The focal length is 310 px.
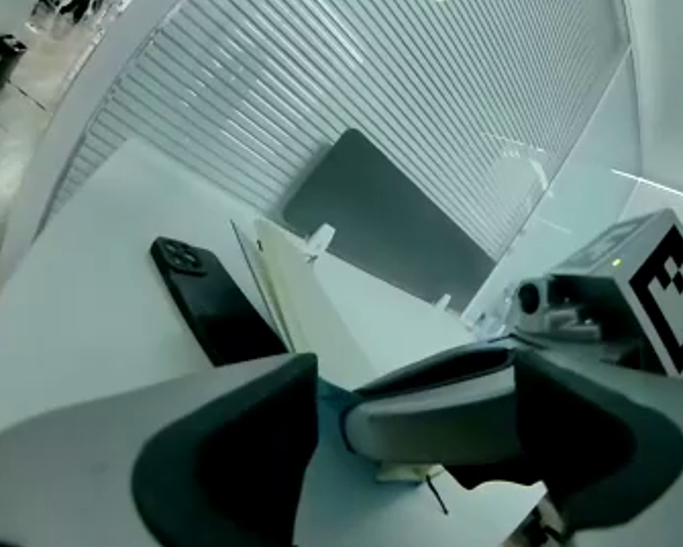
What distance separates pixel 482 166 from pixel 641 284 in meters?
0.84

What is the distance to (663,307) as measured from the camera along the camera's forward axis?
0.09m

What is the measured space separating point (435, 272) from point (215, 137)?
68.6cm

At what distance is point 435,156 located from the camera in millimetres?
721

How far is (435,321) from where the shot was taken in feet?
2.60

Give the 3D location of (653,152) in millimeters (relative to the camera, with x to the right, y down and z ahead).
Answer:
(2251, -788, 1392)

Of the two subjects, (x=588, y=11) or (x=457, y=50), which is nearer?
(x=457, y=50)

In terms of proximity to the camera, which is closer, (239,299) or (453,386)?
(453,386)

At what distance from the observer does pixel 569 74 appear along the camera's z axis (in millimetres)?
758

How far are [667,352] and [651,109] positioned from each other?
229.3 cm

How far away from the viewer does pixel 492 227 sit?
0.97m

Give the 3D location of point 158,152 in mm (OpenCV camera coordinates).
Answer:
(-313, -184, 470)

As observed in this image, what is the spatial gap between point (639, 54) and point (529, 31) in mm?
1032

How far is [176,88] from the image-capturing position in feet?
1.45

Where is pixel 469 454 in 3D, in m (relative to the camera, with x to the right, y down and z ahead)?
(0.043, 0.069, 0.104)

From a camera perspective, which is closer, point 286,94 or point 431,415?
point 431,415

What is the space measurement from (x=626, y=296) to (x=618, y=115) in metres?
1.80

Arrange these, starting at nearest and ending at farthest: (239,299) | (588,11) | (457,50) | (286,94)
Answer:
(239,299), (286,94), (457,50), (588,11)

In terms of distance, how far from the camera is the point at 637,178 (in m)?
1.55

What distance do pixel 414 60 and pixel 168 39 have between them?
0.49m

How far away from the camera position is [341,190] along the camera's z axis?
62.3 cm

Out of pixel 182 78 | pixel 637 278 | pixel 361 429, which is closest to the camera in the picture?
pixel 637 278

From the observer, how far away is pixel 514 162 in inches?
33.86
